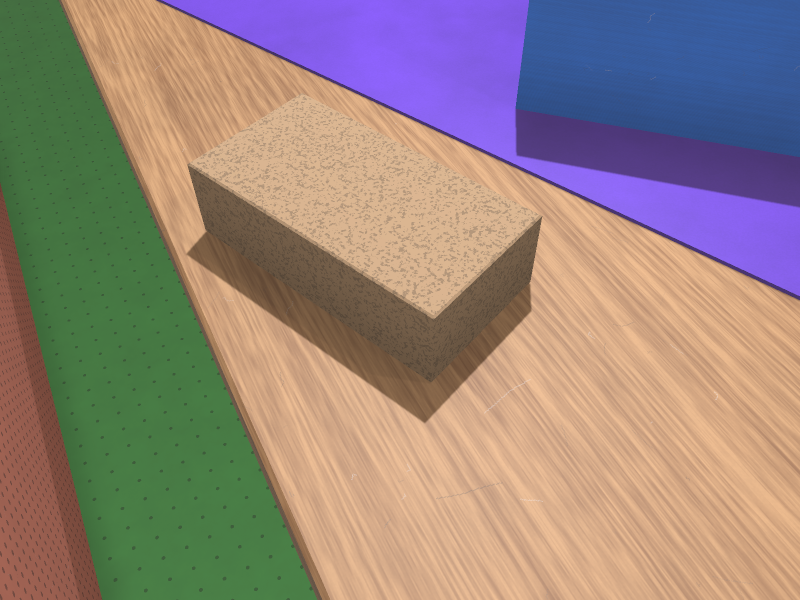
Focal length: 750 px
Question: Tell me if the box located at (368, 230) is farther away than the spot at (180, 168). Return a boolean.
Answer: False

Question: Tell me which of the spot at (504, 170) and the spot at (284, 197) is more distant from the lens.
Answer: Of the spot at (504, 170) and the spot at (284, 197), the one sitting further away is the spot at (504, 170).

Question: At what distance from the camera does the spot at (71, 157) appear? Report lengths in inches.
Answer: The camera's distance to the spot at (71, 157) comes out to 62.2 inches.

